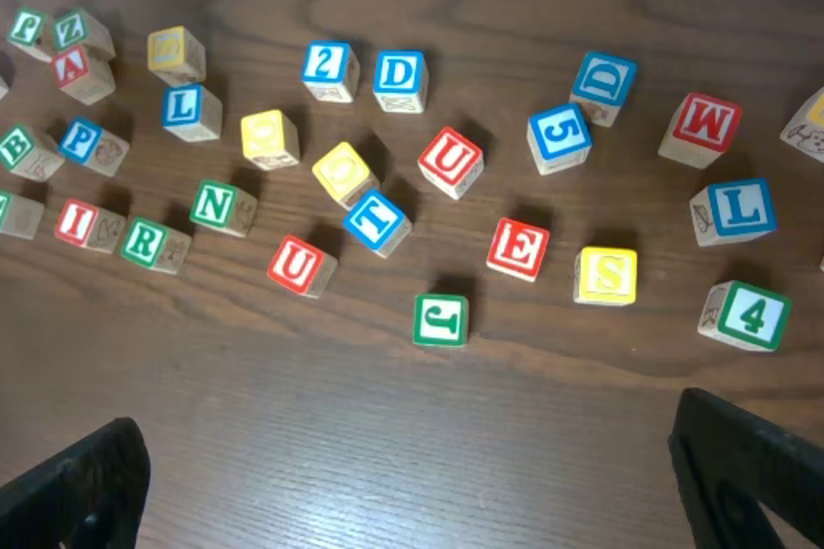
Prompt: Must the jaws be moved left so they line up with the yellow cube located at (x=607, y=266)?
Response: no

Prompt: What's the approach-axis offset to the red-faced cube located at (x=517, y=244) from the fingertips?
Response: About 8.3 in, forward only.

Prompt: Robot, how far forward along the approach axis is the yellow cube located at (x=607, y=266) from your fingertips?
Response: It's 7.6 in.

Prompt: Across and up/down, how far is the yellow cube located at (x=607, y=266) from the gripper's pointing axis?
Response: In the gripper frame, pointing the fingers straight at the yellow cube located at (x=607, y=266) calls for a shift of 4.7 in to the right and 2.2 in down.

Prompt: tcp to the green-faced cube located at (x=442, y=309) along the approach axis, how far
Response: The green-faced cube located at (x=442, y=309) is 7.8 in ahead.

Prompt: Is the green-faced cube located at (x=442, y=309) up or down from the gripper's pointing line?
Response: For pointing at the green-faced cube located at (x=442, y=309), the required vertical shift in the gripper frame is down.

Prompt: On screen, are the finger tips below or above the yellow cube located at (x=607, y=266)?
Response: The finger tips appear below the yellow cube located at (x=607, y=266) in the shot.

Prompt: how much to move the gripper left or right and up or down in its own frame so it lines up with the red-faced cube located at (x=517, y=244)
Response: Aligning the claw with the red-faced cube located at (x=517, y=244) in gripper coordinates takes 2.8 in to the right and 1.9 in down.

